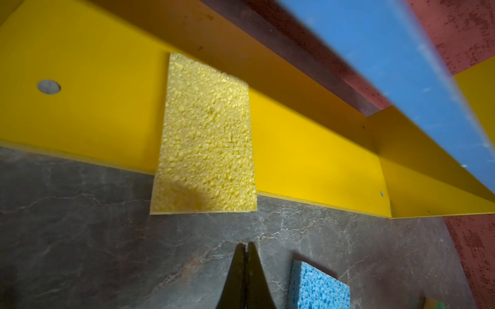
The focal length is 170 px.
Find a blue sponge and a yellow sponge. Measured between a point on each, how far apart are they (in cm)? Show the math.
Blue sponge: at (315, 291), depth ~ 16.5 cm
Yellow sponge: at (205, 172), depth ~ 12.6 cm
Gap across the image ~ 14.6 cm
Depth gap = 16.5 - 12.6 = 3.9 cm
Straight-line distance = sqrt(gap across the image**2 + depth gap**2) = sqrt(14.6**2 + 3.9**2) = 15.1 cm
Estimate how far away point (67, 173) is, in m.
0.108
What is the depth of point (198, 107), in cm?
14.0
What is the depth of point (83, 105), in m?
0.113
